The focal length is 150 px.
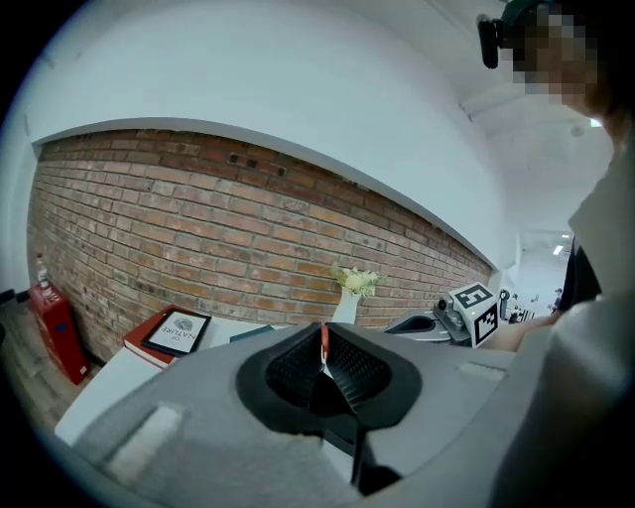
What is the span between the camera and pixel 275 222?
1.836ft

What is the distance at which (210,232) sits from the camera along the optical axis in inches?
19.12

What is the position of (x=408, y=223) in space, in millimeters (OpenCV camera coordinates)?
(503, -156, 778)

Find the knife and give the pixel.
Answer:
(323,341)

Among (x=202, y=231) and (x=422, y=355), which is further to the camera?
(x=202, y=231)

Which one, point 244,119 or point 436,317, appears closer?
point 436,317

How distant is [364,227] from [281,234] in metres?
0.38

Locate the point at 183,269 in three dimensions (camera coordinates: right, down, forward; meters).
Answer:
(-0.531, 0.072, 0.460)

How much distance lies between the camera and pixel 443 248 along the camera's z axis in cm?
93.0

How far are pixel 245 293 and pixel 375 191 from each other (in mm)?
744

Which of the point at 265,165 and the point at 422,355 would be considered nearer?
the point at 422,355

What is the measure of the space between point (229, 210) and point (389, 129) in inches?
29.41

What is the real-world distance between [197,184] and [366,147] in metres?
0.66

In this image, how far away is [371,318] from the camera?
767 millimetres

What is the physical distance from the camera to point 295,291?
2.011 feet

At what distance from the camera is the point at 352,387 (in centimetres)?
6.6

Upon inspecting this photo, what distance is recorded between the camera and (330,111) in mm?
430

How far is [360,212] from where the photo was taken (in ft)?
2.20
